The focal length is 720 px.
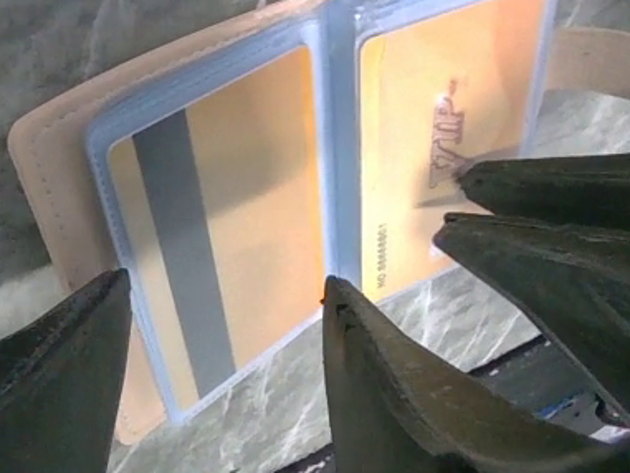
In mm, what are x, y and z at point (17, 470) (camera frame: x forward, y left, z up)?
(79, 34, -26)

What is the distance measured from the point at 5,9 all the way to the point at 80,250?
0.049 m

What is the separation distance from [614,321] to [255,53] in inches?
4.13

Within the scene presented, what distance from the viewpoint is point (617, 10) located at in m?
0.246

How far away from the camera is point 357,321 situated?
11.4 cm

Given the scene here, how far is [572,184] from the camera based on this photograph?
0.585ft

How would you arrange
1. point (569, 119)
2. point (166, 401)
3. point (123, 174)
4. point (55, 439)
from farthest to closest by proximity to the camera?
1. point (569, 119)
2. point (166, 401)
3. point (123, 174)
4. point (55, 439)

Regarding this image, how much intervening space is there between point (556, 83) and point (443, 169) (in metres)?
0.068

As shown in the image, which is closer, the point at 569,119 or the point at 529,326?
the point at 569,119

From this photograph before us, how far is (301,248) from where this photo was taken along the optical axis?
7.45 inches

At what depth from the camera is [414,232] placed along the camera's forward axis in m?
0.204

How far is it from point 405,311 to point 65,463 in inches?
6.95

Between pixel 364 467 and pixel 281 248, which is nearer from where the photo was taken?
pixel 364 467

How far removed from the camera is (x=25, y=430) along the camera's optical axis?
0.081 m

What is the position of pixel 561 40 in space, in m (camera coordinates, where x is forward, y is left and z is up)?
(0.227, -0.076, 0.061)

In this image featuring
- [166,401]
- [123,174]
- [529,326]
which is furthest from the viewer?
[529,326]

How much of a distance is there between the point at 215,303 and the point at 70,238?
46mm

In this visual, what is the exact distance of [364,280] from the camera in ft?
0.670

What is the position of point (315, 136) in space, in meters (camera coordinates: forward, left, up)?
(0.170, 0.000, 0.024)

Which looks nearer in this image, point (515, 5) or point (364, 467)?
point (364, 467)

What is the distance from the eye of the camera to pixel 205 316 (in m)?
0.175

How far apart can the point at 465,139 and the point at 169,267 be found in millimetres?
87

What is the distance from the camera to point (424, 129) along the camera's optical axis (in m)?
0.182
